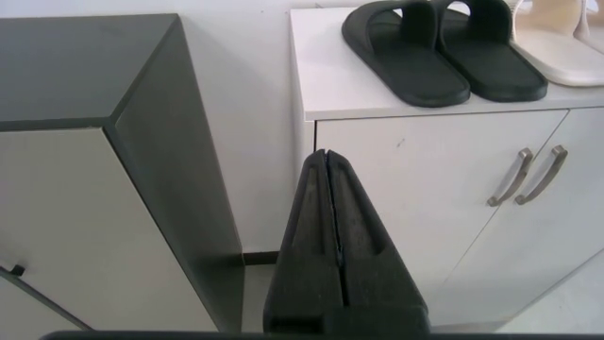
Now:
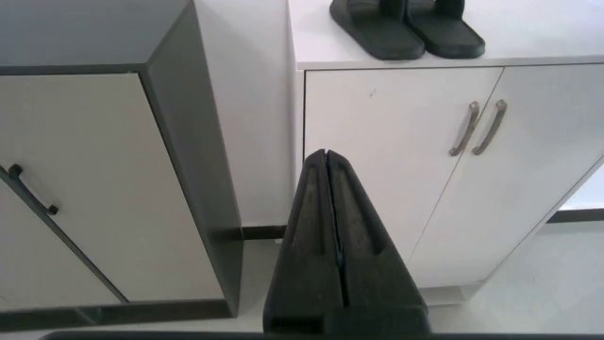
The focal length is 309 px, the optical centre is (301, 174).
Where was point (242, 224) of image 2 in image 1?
[243, 250]
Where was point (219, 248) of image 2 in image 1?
[217, 293]
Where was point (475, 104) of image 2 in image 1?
[526, 151]
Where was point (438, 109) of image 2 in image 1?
[480, 157]
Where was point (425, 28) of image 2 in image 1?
[465, 60]
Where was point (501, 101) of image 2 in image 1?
[559, 147]
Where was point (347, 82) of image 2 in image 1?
[369, 132]
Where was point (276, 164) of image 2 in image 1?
[280, 191]
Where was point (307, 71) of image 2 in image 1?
[318, 121]
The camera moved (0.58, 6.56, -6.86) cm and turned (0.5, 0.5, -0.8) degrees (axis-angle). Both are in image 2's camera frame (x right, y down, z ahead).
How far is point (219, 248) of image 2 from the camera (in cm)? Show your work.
Match in image 1: (217, 293)
Lens distortion: small
With the camera's turn undone = (217, 293) rotated by (-0.5, -0.5, 0.8) degrees = (212, 295)
Parallax in y = 295 - 248 = 47 px
Pixels from centre = 295 - 174 = 121 px
Depth = (focal length × move down - pixels from centre × move ahead) / parallax = (309 × 6.56 - 121 × (-6.86)) / 47 = (2027.04 - (-830.06)) / 47 = 2857.1 / 47 = 60.8 cm
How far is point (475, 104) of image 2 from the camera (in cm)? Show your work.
Match in image 1: (526, 151)
Lens distortion: small
With the camera's turn undone = (526, 151) rotated by (-0.5, -0.5, 0.8) degrees = (522, 157)
Parallax in y = 157 - 104 = 53 px
Pixels from centre = 157 - 174 = -17 px
Depth = (focal length × move down - pixels from centre × move ahead) / parallax = (309 × 6.56 - (-17) × (-6.86)) / 53 = (2027.04 - 116.62) / 53 = 1910.42 / 53 = 36.0 cm
